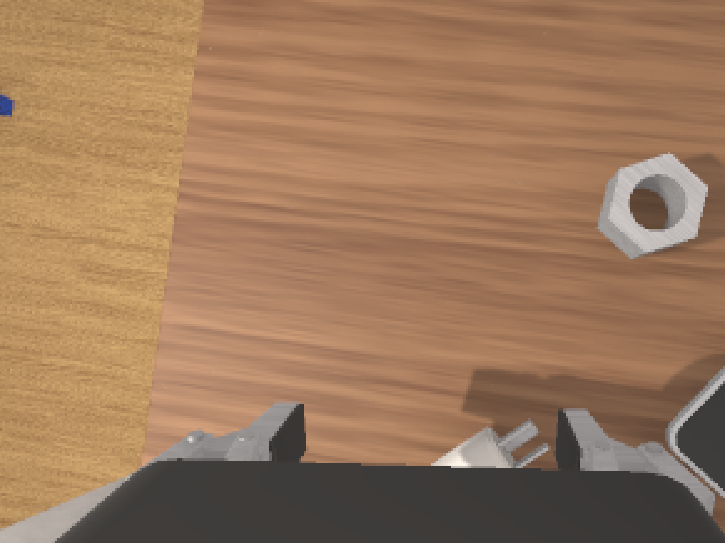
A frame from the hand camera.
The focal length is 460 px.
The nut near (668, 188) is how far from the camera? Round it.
19 centimeters.
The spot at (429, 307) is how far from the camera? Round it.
23 centimeters.
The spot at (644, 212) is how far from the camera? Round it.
20 centimeters.
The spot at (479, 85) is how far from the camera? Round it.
23 centimeters.
